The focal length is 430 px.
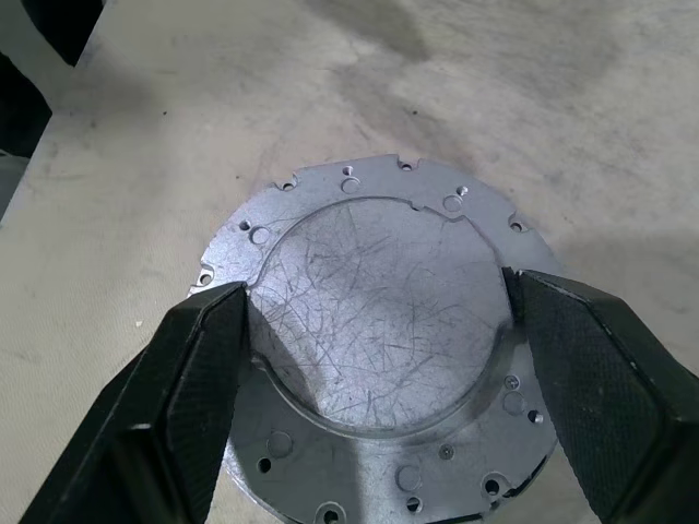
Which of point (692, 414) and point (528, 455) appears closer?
point (692, 414)

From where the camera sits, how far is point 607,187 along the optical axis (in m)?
0.155

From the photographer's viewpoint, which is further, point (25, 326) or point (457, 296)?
point (25, 326)

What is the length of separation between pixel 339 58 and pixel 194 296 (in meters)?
0.138

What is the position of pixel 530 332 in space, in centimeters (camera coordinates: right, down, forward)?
(4.2, 1.6, 9.4)

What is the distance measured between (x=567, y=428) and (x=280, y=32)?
0.190 meters

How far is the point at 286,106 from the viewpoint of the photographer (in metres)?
0.176

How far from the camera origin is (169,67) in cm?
18.7

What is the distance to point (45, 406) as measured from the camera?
13.1 cm

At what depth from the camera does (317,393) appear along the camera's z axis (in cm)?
9.2

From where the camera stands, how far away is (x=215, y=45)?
19.1 centimetres

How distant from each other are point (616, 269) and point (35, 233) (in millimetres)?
204

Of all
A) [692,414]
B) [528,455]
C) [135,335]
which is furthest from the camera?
[135,335]

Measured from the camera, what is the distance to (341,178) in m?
0.113

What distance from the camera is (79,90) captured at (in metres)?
0.183

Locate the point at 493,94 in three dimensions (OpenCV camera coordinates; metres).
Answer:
(0.062, -0.069, 0.175)

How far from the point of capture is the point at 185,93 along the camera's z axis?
0.593ft

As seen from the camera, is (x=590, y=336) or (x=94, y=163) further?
(x=94, y=163)

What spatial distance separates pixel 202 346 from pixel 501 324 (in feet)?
0.212

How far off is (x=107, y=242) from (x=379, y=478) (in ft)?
0.407

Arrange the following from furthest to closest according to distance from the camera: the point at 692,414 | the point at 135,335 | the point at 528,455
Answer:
the point at 135,335 > the point at 528,455 > the point at 692,414

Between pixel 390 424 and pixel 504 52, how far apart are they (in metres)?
0.167

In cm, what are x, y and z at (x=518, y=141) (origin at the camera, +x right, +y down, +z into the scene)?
(6.8, -4.7, 16.5)
